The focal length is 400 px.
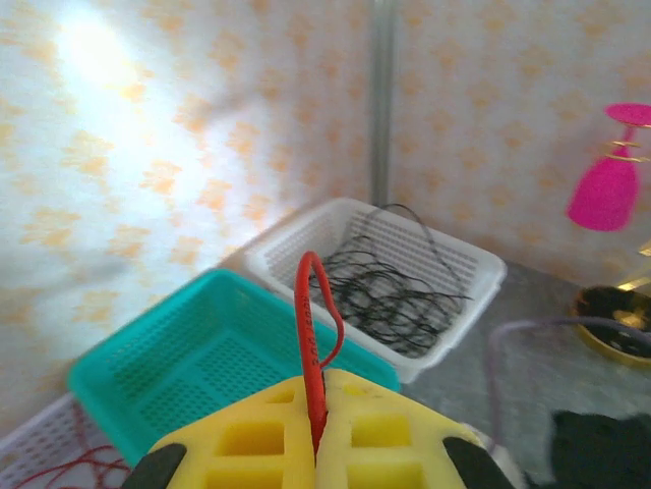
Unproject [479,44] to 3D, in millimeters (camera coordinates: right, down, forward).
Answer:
(267, -337, 665)

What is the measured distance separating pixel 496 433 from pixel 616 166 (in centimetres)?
40.7

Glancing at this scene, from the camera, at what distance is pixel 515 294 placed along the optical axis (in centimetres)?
70.0

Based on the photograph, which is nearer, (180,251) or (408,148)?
(180,251)

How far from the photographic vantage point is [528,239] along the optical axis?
0.79m

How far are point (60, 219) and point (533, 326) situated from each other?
68.6cm

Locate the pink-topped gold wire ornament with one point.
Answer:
[607,188]

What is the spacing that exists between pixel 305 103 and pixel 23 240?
45.8 centimetres

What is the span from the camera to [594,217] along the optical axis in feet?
1.97

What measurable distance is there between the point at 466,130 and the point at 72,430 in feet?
2.60

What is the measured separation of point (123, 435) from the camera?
432mm

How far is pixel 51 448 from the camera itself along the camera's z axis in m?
0.50

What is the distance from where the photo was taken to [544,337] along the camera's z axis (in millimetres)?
625

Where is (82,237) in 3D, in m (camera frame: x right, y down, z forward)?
(-0.283, -0.009, 0.473)

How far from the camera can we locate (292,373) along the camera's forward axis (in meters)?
0.59

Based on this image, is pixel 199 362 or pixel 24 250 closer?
pixel 24 250

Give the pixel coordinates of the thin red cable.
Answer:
(305, 326)

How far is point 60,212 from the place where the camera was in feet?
1.46

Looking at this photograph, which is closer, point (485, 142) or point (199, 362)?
point (199, 362)
